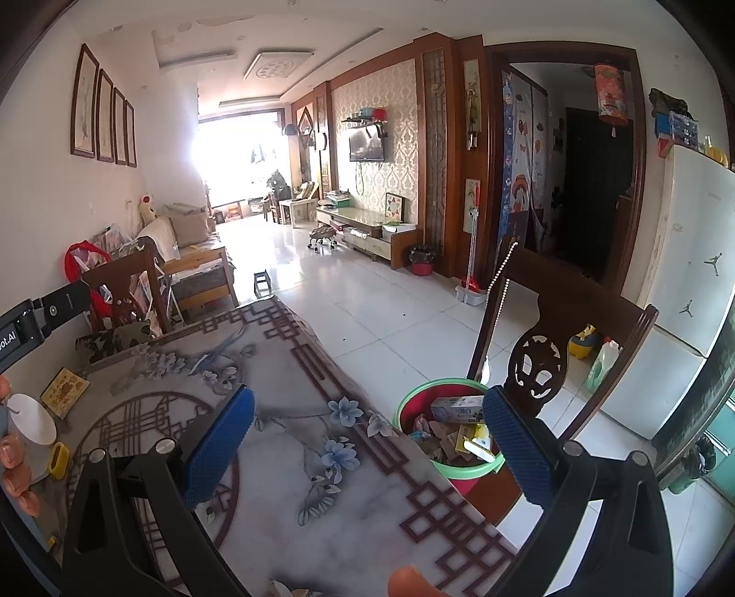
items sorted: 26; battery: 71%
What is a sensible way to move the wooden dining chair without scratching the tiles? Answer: Lift it by its sturdy wooden frame instead of dragging it across the floor.
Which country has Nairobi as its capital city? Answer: Nairobi is the capital city of Kenya.
What is the distance between the camera and the trash-filled bin at pixel (x=448, y=430)? Answer: 0.59 m.
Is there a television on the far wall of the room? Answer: Yes, there is.
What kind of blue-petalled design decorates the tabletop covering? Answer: A floral pattern
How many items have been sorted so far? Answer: So far, 26 items have been sorted.
